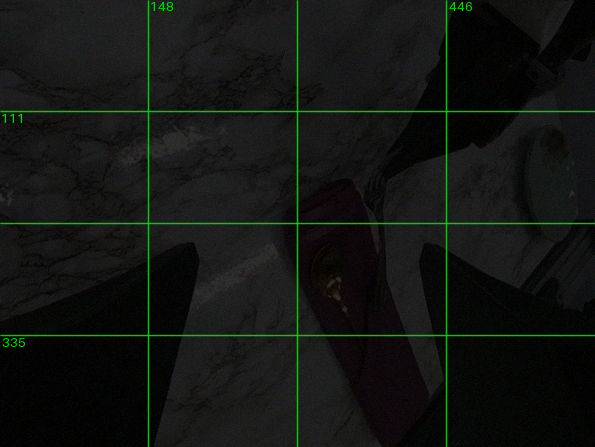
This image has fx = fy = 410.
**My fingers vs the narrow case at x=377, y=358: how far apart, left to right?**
0.061 meters right

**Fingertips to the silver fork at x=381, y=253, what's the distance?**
0.265 meters

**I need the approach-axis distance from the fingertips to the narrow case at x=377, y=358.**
0.059 meters

